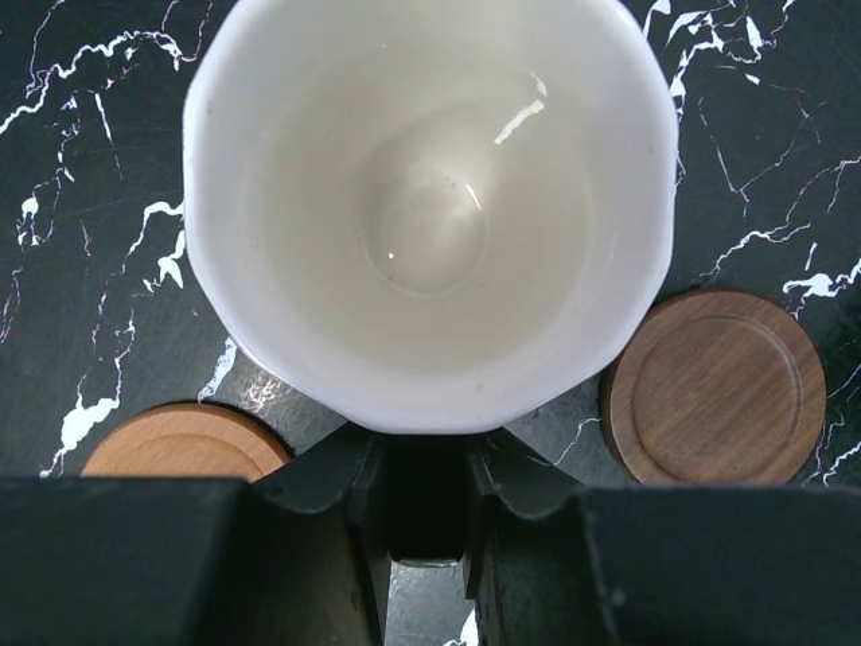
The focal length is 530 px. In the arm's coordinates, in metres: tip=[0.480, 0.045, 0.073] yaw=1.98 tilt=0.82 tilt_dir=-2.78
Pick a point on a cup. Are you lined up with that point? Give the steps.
Cup: pixel (417, 113)
Spot straight below the gripper: (425, 396)
Error right in the picture: about -0.004 m
Error up in the picture: about 0.071 m
Picture right, in the arm's axes = (cos(yaw), sin(yaw)) = (cos(1.98), sin(1.98)) = (-0.398, 0.917)
Picture up, in the arm's axes = (-sin(yaw), cos(yaw)) = (-0.917, -0.398)
Move = error right * picture right + error up * picture up = -0.004 * (-0.398, 0.917) + 0.071 * (-0.917, -0.398) = (-0.064, -0.032) m
Target = tip + move = (0.480, 0.045) + (-0.064, -0.032) = (0.416, 0.013) m
Length of the move = sqrt((-0.064)^2 + (-0.032)^2) = 0.072 m
Lined up (within 0.02 m)? 0.072 >= 0.02, so no
